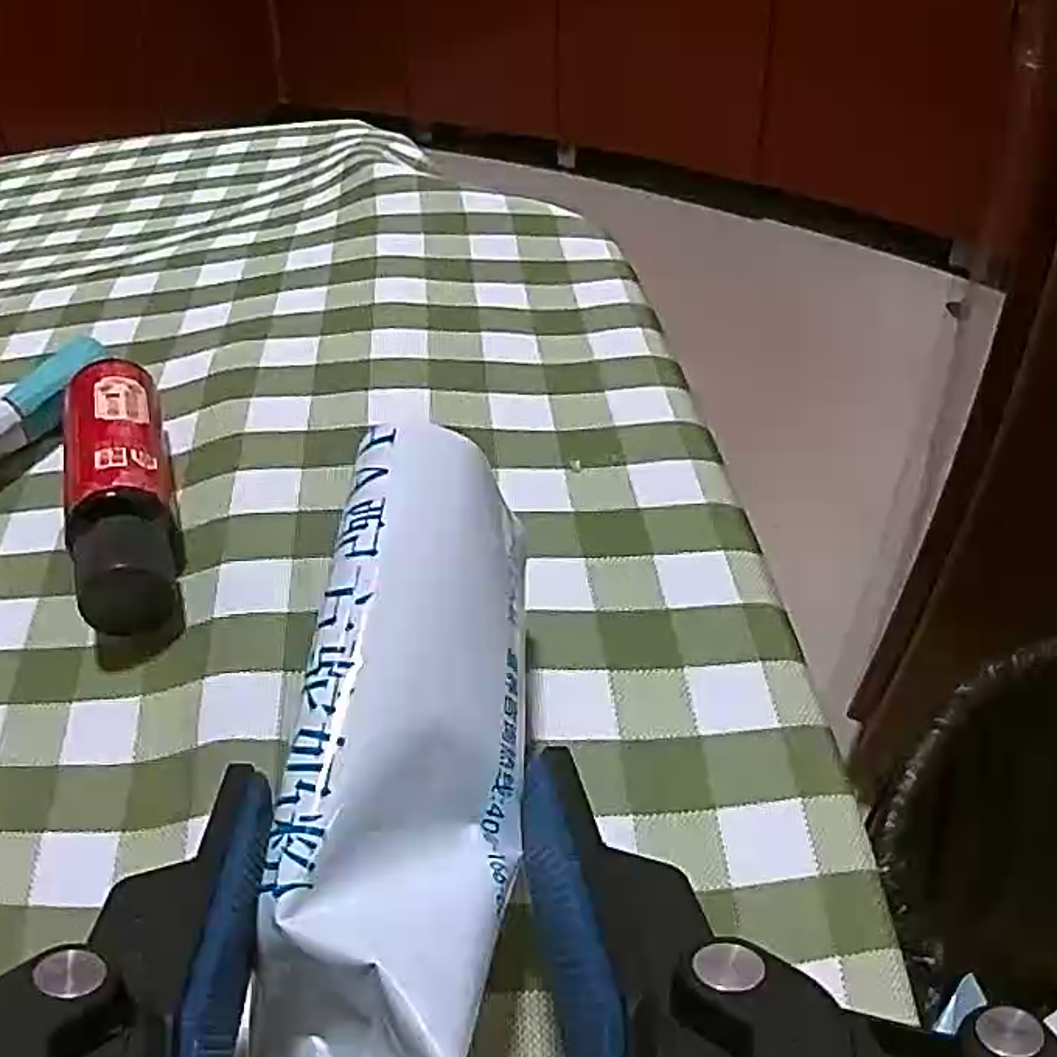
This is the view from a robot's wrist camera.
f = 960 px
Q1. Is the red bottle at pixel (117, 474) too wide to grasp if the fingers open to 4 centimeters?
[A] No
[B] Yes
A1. [A] No

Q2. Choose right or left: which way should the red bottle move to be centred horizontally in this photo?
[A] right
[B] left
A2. [A] right

